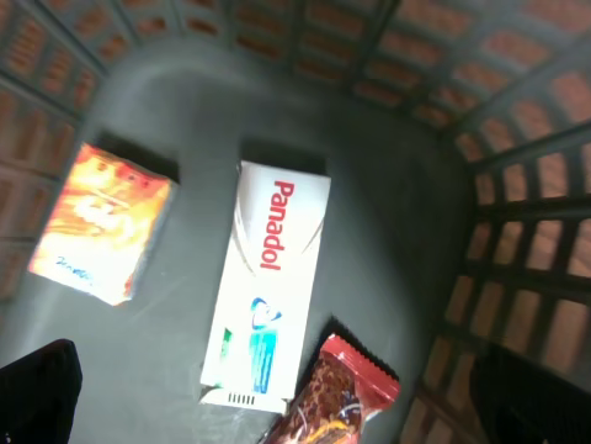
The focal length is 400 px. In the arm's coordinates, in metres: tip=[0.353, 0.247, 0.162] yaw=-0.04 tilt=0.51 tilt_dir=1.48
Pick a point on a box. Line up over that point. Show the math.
Box: at (255, 343)
Going straight down, the gripper lands at: (265, 296)
Gap right in the picture ≈ -0.005 m
Gap up in the picture ≈ -0.026 m
Picture right, in the arm's axes = (cos(yaw), sin(yaw)) = (cos(-0.04), sin(-0.04)) = (0.999, -0.040)
Picture up, in the arm's axes = (-sin(yaw), cos(yaw)) = (0.040, 0.999)
Move = gap right × picture right + gap up × picture up = -0.005 × (0.999, -0.040) + (-0.026) × (0.040, 0.999) = (-0.006, -0.026) m
New position = tip + move = (0.353, 0.247) + (-0.006, -0.026) = (0.347, 0.221) m
Distance to move = √((-0.006)² + (-0.026)²) = 0.027 m
Lined up to begin with (within 0.02 m)? 0.027 ≥ 0.02, so no
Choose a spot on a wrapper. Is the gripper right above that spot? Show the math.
Wrapper: at (351, 390)
Going straight down, the gripper lands at: (265, 296)
Gap right in the picture ≈ 0.048 m
Gap up in the picture ≈ -0.051 m
Picture right, in the arm's axes = (cos(yaw), sin(yaw)) = (cos(-0.04), sin(-0.04)) = (0.999, -0.040)
Picture up, in the arm's axes = (-sin(yaw), cos(yaw)) = (0.040, 0.999)
Move = gap right × picture right + gap up × picture up = 0.048 × (0.999, -0.040) + (-0.051) × (0.040, 0.999) = (0.046, -0.053) m
New position = tip + move = (0.353, 0.247) + (0.046, -0.053) = (0.399, 0.194) m
Distance to move = √(0.046² + (-0.053)²) = 0.070 m
Lined up (within 0.02 m)? 0.070 ≥ 0.02, so no
